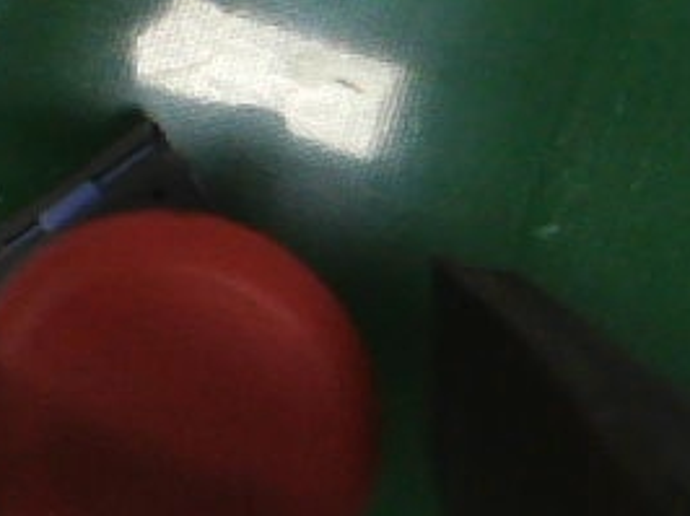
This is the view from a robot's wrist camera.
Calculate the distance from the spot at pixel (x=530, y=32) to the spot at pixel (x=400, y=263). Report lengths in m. Roughly 0.040 m.
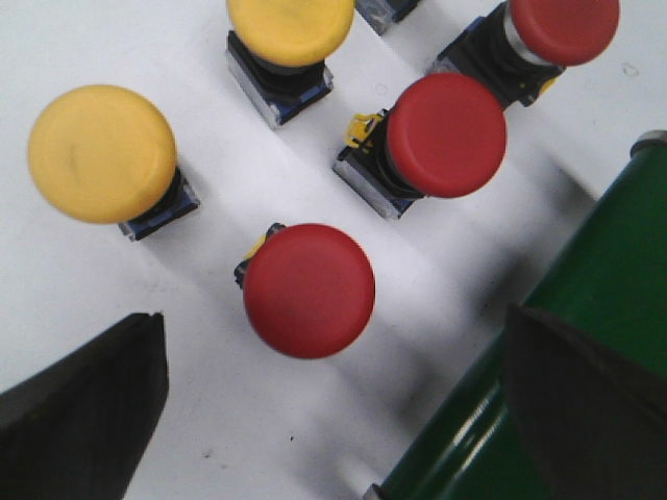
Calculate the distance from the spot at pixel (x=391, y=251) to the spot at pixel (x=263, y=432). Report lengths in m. Roughly 0.094 m.
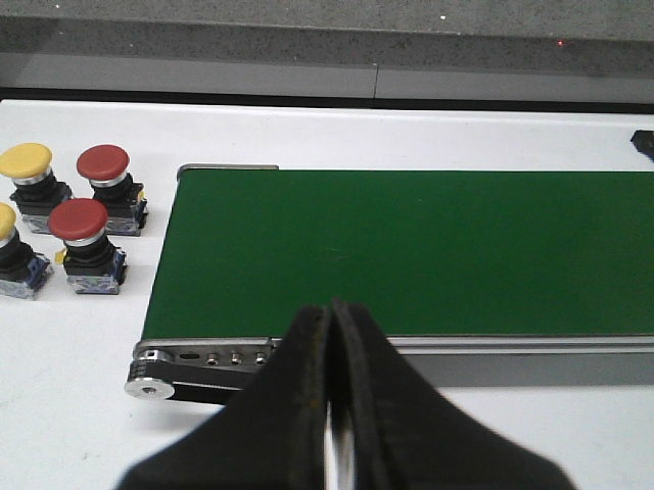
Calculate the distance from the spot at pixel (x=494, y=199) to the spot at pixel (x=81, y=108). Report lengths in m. Roughly 0.441 m.
